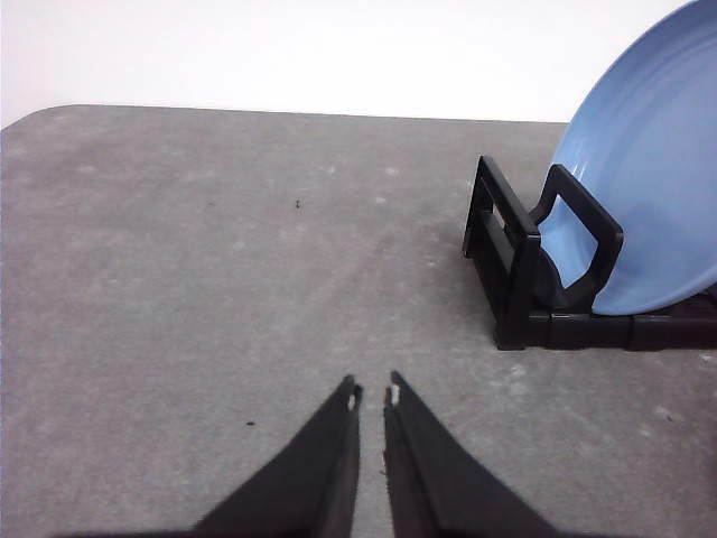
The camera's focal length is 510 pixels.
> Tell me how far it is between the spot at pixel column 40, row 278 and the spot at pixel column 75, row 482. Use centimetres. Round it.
18 cm
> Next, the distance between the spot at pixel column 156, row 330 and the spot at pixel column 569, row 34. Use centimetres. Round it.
63 cm
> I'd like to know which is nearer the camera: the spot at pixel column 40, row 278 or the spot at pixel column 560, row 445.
The spot at pixel column 560, row 445
